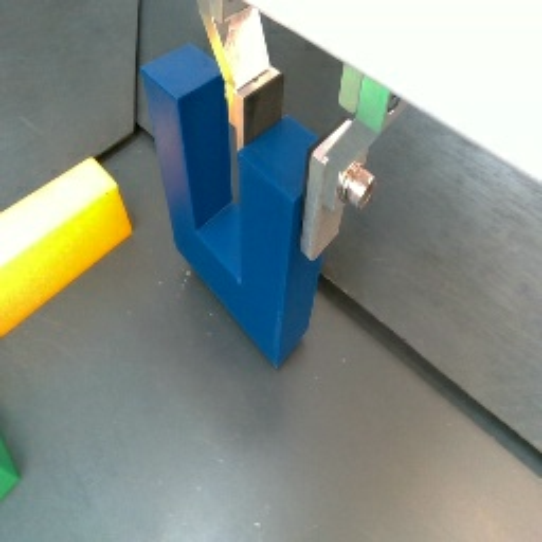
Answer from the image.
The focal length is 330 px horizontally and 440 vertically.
distance from camera to the point at [181, 272] (millimeters) = 241
which farther the point at [295, 267] vs the point at [369, 212] = point at [369, 212]
camera range to the point at [418, 261] (millimeters) = 200
the point at [56, 94] depth value (millimeters) = 280
the point at [100, 466] distance to camera (millimeters) = 175
the point at [360, 420] observed depth (millimeters) = 188
